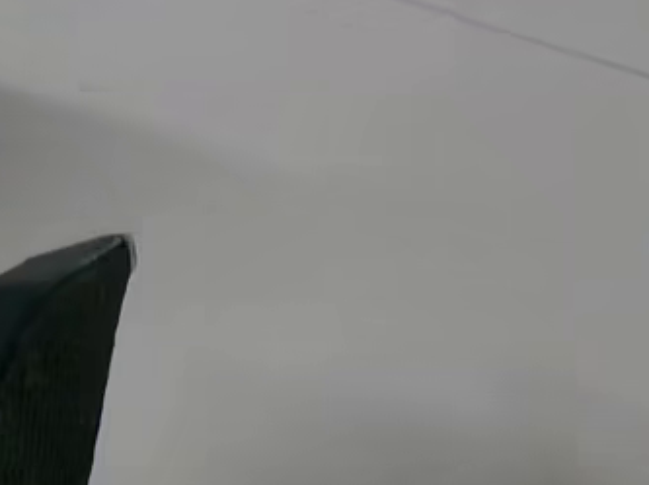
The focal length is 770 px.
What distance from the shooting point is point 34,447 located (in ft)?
0.23

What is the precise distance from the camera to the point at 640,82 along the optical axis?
11.86 inches

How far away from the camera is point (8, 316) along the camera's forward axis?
7.2 centimetres

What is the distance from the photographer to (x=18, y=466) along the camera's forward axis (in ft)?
0.22

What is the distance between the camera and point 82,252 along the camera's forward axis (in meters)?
0.09

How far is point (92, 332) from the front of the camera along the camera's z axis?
3.37 inches
